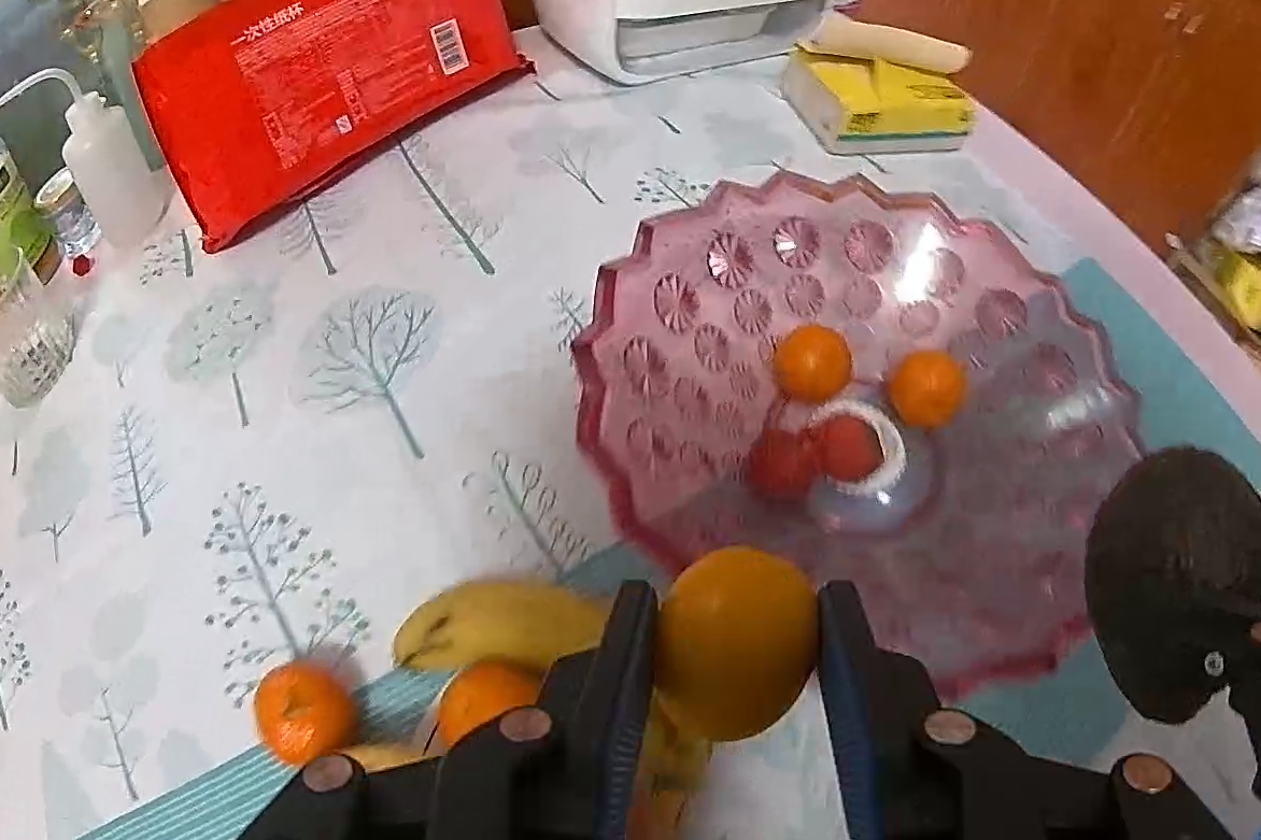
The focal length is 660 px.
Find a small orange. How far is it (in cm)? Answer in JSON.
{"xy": [816, 364], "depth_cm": 32.0}
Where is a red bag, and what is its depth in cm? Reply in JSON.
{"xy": [308, 68], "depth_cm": 32.1}
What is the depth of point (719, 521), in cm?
27.3
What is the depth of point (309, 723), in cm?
19.8
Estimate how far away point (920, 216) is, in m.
0.352
